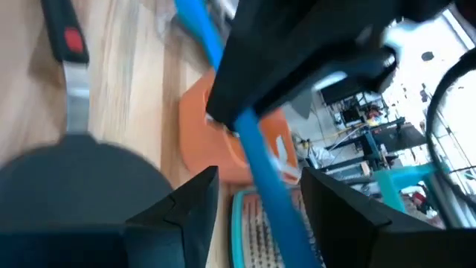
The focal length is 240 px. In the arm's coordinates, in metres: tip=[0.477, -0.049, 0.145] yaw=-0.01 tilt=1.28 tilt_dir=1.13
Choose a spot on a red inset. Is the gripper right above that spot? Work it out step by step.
Red inset: pixel (73, 39)
Where the gripper would land: (82, 237)
Offset right in the picture ≈ -0.081 m
Offset up in the picture ≈ 0.135 m
Picture right, in the arm's axes = (cos(yaw), sin(yaw)) = (cos(-0.01), sin(-0.01)) = (1.000, -0.010)
Picture up, in the arm's axes = (-sin(yaw), cos(yaw)) = (0.010, 1.000)
Move = offset right × picture right + offset up × picture up = -0.081 × (1.000, -0.010) + 0.135 × (0.010, 1.000) = (-0.080, 0.136) m
New position = tip + move = (0.477, -0.049) + (-0.080, 0.136) = (0.397, 0.087) m
Length of the move = √((-0.080)² + 0.136²) = 0.158 m
Lined up (within 0.02 m)? 0.158 ≥ 0.02, so no
